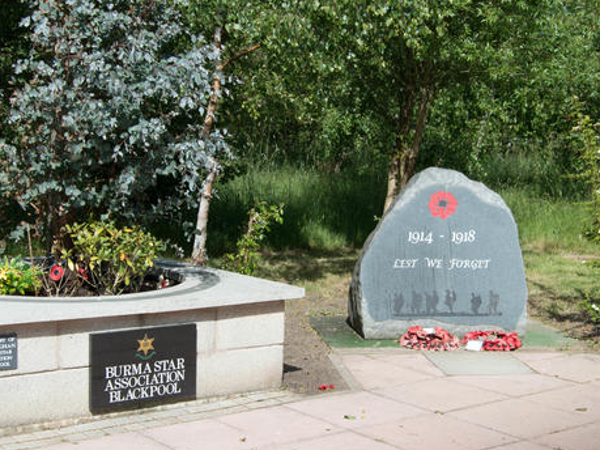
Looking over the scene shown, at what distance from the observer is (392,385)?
7127 millimetres

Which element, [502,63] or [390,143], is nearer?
[502,63]

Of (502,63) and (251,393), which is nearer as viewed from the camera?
(251,393)

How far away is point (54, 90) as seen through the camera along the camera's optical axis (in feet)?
21.1

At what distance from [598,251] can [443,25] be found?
22.2 ft

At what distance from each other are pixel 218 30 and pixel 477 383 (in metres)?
5.20

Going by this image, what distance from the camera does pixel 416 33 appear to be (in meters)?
10.7

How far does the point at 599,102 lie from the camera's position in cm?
1884

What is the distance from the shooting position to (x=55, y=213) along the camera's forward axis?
7.02 metres

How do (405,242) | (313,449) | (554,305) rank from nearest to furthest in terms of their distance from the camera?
(313,449) → (405,242) → (554,305)

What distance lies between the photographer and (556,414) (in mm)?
6397

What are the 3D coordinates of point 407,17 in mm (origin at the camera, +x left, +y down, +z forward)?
(-1272, -2462, 10799)

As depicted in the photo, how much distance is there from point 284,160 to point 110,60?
12940 millimetres

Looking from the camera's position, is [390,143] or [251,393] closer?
[251,393]

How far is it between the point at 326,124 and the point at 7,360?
1166 centimetres

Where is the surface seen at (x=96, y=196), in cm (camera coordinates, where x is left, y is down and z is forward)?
(152, -21, 673)

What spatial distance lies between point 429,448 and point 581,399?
6.03ft

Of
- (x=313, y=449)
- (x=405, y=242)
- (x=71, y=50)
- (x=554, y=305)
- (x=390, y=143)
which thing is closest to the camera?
(x=313, y=449)

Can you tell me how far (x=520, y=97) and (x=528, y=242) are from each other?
4.09 meters

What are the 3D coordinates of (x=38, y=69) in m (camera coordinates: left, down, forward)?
(1.90, -1.12, 6.54)

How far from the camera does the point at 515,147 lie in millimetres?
24918

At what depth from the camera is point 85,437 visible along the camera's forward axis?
557cm

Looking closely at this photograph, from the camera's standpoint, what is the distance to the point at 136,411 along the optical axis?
6.13 meters
